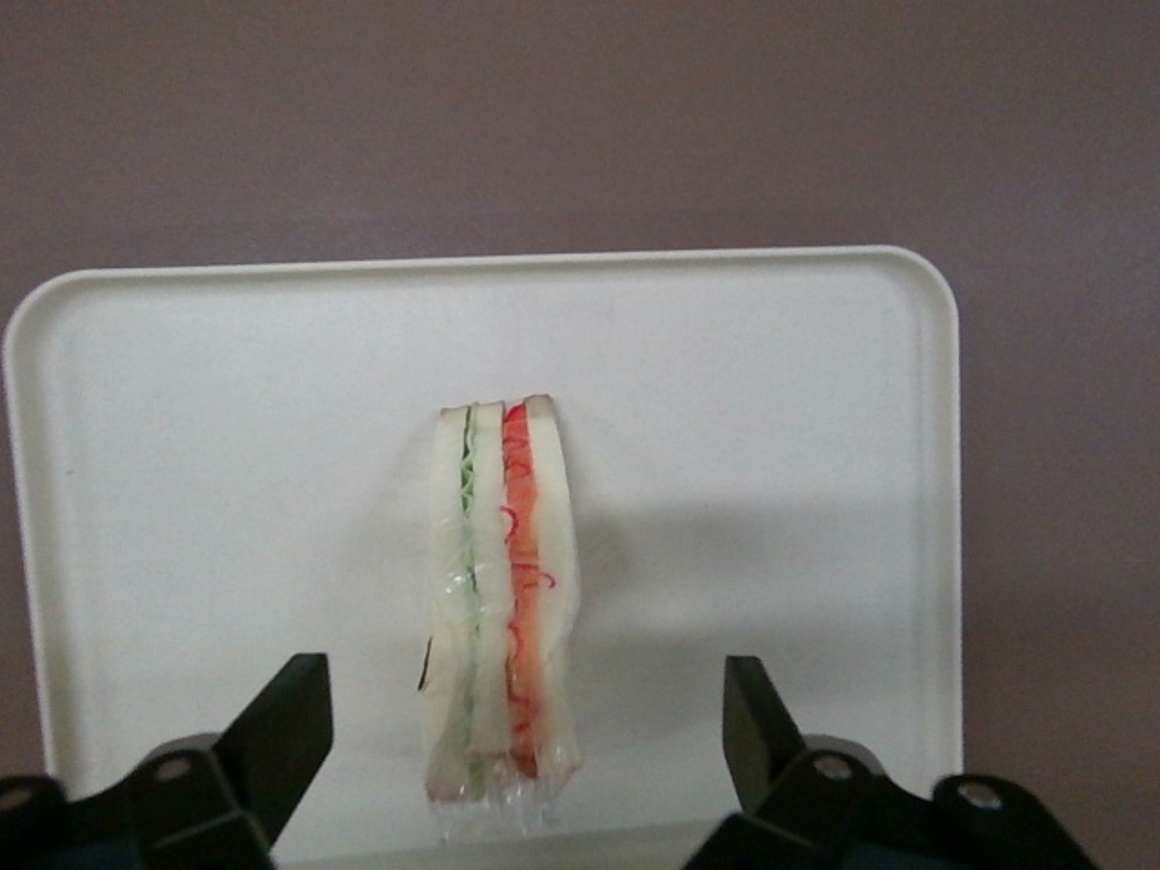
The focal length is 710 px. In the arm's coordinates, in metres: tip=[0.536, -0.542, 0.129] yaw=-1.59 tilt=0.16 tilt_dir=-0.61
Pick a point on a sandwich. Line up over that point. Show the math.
Sandwich: pixel (499, 608)
Spot straight below the gripper: (529, 602)
Offset right in the picture: about -0.009 m
Offset up in the picture: about -0.002 m
Picture right, in the arm's axes = (cos(yaw), sin(yaw)) = (cos(-1.59), sin(-1.59)) = (-0.019, -1.000)
Picture up, in the arm's axes = (-sin(yaw), cos(yaw)) = (1.000, -0.019)
Move = offset right * picture right + offset up * picture up = -0.009 * (-0.019, -1.000) + (-0.002) * (1.000, -0.019) = (-0.002, 0.009) m
Goal = tip + move = (0.536, -0.542) + (-0.002, 0.009) = (0.534, -0.533) m
Length of the move = sqrt((-0.002)^2 + 0.009^2) = 0.009 m
Lined up before the move (within 0.02 m)? 0.009 < 0.02, so yes
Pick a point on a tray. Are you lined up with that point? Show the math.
Tray: pixel (762, 417)
Spot straight below the gripper: (529, 602)
Offset right in the picture: about 0.101 m
Offset up in the picture: about 0.057 m
Picture right, in the arm's axes = (cos(yaw), sin(yaw)) = (cos(-1.59), sin(-1.59)) = (-0.019, -1.000)
Picture up, in the arm's axes = (-sin(yaw), cos(yaw)) = (1.000, -0.019)
Move = offset right * picture right + offset up * picture up = 0.101 * (-0.019, -1.000) + 0.057 * (1.000, -0.019) = (0.055, -0.102) m
Goal = tip + move = (0.536, -0.542) + (0.055, -0.102) = (0.591, -0.644) m
Length of the move = sqrt(0.055^2 + (-0.102)^2) = 0.116 m
Lined up (within 0.02 m)? 0.116 >= 0.02, so no
